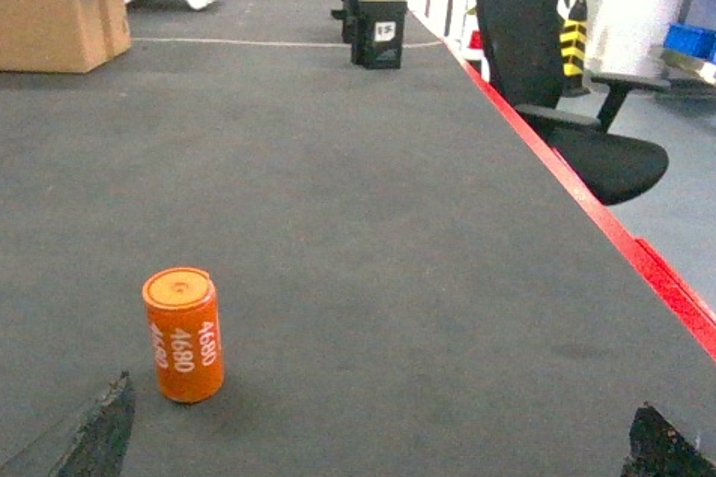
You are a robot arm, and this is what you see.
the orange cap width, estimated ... 4.2 cm
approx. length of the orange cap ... 8.9 cm
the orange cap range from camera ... 37.2 cm
